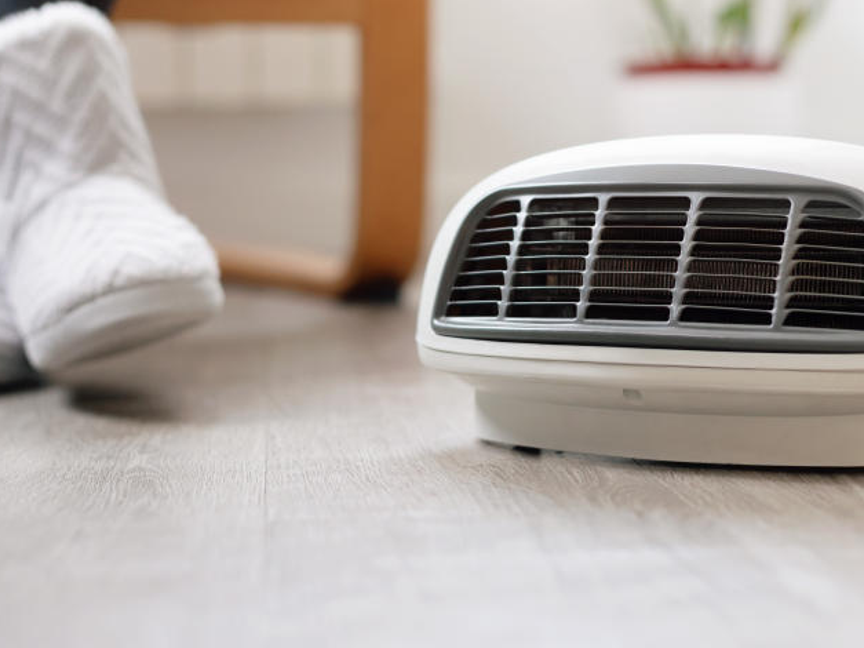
What's the camera's distance to the heater front grille?
A. 820 millimeters
B. 1289 millimeters
Answer:
A
What is the depth value of the gray grille frame at <682, 330>?
A. 235 millimeters
B. 810 millimeters
C. 437 millimeters
D. 1504 millimeters
Answer:
B
The white knitted slipper at <73, 188> and the electric space heater: which one is nearer to the camera?
A. the white knitted slipper
B. the electric space heater
Answer:
B
I want to know how far the heater base is from the camera.
A. 3484 millimeters
B. 838 millimeters
C. 1709 millimeters
Answer:
B
Which of these two is further from the camera: point <26, 13>, point <700, 429>?
A. point <26, 13>
B. point <700, 429>
Answer:
A
What depth would a depth sensor at the camera report for point <685, 168>?
A. 826 millimeters
B. 1566 millimeters
Answer:
A
